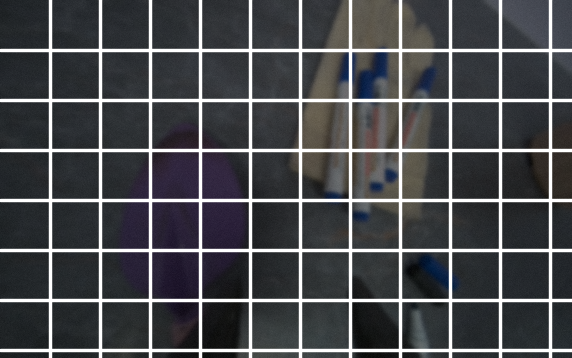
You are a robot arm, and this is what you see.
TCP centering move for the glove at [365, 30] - 8.6 centimeters to the right, 12.2 centimeters up.
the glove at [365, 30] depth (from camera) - 21.9 centimeters.
